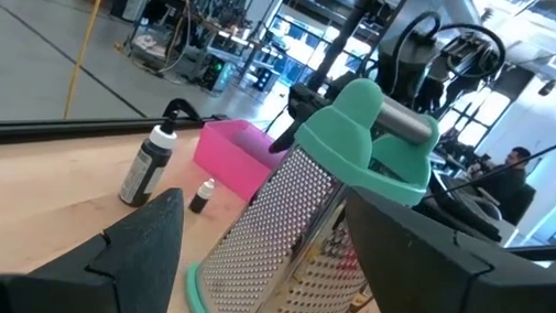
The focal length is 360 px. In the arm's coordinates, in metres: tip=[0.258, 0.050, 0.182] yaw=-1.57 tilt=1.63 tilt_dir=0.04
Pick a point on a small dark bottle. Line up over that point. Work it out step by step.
Small dark bottle: pixel (203, 194)
Spot straight below the gripper: below the picture
Error right in the picture ≈ 0.031 m
Error up in the picture ≈ 0.324 m
Picture right, in the arm's axes = (cos(yaw), sin(yaw)) = (cos(-1.57), sin(-1.57)) = (0.001, -1.000)
Picture up, in the arm's axes = (-sin(yaw), cos(yaw)) = (1.000, 0.001)
Move = error right * picture right + error up * picture up = 0.031 * (0.001, -1.000) + 0.324 * (1.000, 0.001) = (0.324, -0.031) m
Target = tip + move = (0.258, 0.050) + (0.324, -0.031) = (0.582, 0.019) m
Distance to move = sqrt(0.324^2 + (-0.031)^2) = 0.325 m
Lined up already (within 0.02 m)? 0.325 >= 0.02, so no
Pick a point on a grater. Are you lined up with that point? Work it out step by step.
Grater: pixel (276, 281)
Spot straight below the gripper: below the picture
Error right in the picture ≈ 0.087 m
Error up in the picture ≈ 0.133 m
Picture right, in the arm's axes = (cos(yaw), sin(yaw)) = (cos(-1.57), sin(-1.57)) = (0.001, -1.000)
Picture up, in the arm's axes = (-sin(yaw), cos(yaw)) = (1.000, 0.001)
Move = error right * picture right + error up * picture up = 0.087 * (0.001, -1.000) + 0.133 * (1.000, 0.001) = (0.133, -0.087) m
Target = tip + move = (0.258, 0.050) + (0.133, -0.087) = (0.391, -0.037) m
Distance to move = sqrt(0.133^2 + (-0.087)^2) = 0.159 m
Lined up (within 0.02 m)? 0.159 >= 0.02, so no
